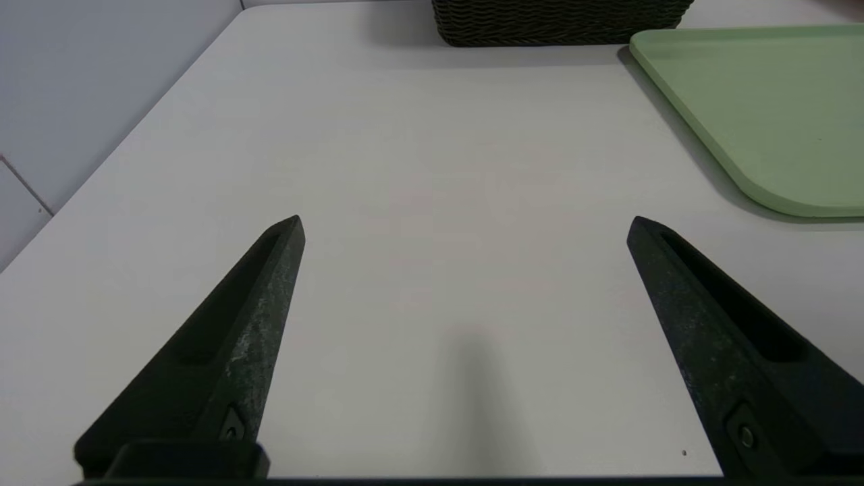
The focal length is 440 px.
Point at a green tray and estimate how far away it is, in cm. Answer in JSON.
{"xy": [763, 85], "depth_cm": 36.0}
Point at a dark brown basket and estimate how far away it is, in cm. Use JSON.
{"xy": [478, 22], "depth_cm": 41.1}
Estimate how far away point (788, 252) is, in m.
0.234
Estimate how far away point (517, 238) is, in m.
0.248
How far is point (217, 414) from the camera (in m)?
0.068
